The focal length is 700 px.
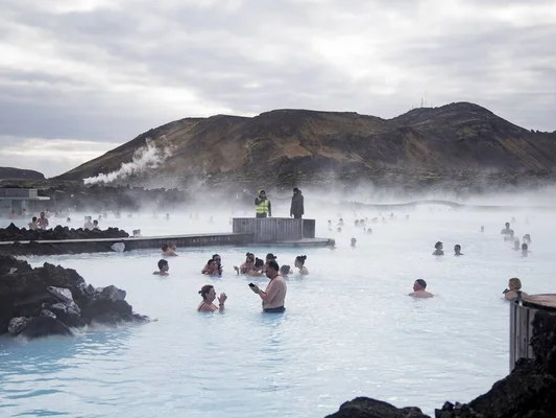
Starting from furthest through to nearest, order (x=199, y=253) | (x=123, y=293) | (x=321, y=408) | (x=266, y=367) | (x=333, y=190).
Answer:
(x=333, y=190), (x=199, y=253), (x=123, y=293), (x=266, y=367), (x=321, y=408)

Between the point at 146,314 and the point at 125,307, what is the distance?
968mm

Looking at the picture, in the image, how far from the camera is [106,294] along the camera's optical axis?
931 centimetres

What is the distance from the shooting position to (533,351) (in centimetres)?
388

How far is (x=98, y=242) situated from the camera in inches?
655

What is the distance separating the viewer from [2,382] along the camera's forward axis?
6.51 m

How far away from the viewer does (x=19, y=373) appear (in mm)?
6834

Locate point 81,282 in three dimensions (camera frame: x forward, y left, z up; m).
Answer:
(9.40, 2.62, -0.98)

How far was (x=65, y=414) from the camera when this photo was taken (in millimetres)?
5682

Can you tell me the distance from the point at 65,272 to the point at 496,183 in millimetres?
61075

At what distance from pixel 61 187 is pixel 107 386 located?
149 feet

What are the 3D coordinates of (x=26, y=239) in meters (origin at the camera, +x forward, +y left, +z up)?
(16.41, 5.86, -0.72)

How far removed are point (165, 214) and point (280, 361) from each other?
36.7 metres

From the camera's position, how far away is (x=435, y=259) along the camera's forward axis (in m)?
18.6

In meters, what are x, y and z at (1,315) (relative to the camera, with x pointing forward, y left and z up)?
(8.41, 3.30, -1.27)

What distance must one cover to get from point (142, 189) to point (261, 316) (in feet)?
131

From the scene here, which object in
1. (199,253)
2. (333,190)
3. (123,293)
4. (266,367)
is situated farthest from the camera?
(333,190)

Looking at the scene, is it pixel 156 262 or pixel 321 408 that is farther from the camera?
pixel 156 262

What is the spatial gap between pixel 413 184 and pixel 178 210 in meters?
33.0

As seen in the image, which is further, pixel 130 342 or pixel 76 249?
pixel 76 249

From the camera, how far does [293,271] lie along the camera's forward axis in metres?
15.2

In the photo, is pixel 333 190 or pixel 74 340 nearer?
pixel 74 340

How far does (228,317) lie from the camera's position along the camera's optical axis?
32.7ft
